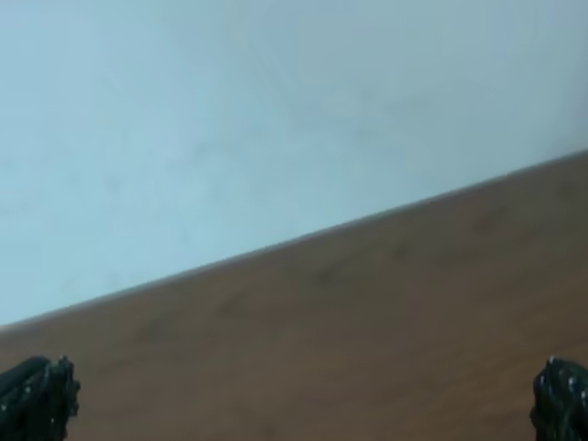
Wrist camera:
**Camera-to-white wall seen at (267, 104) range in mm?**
592mm

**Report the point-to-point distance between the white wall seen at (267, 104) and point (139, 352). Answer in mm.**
296mm

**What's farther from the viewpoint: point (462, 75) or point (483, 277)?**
point (462, 75)

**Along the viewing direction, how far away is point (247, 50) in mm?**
563mm

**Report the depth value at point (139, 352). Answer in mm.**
520mm

